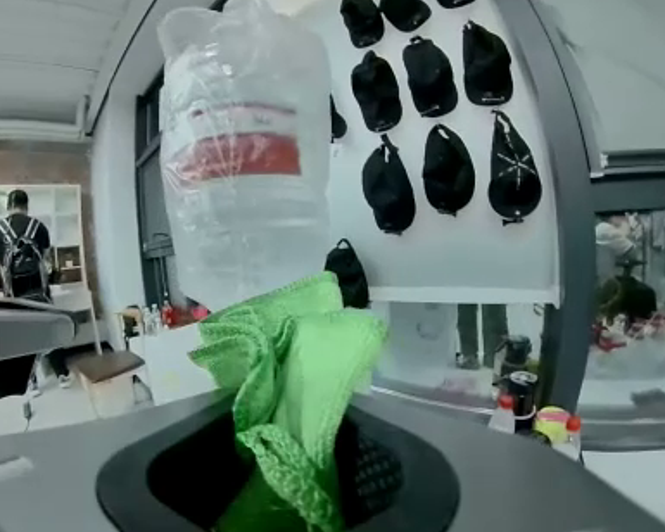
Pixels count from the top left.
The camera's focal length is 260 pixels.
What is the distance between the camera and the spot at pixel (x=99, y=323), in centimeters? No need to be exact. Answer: 199 centimeters.
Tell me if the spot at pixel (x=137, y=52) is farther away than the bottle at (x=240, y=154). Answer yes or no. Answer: Yes.
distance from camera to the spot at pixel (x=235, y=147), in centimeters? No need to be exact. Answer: 28 centimeters.
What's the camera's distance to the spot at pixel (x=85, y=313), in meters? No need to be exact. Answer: 1.86 meters.
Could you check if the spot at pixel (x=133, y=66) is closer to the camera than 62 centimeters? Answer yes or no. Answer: No.
